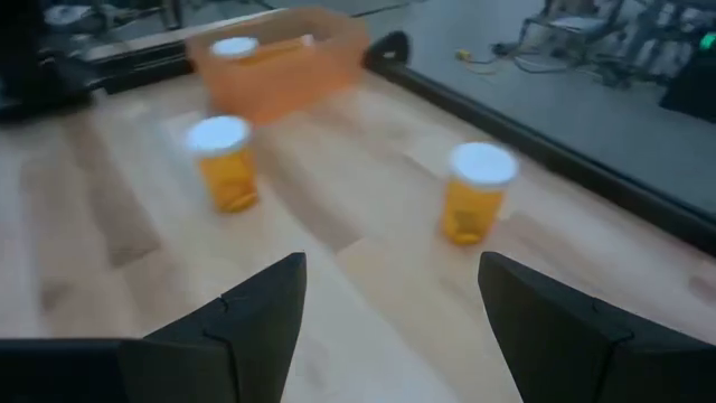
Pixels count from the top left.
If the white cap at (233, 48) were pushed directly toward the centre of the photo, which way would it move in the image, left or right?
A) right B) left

A

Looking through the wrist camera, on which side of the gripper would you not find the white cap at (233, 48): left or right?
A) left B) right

B

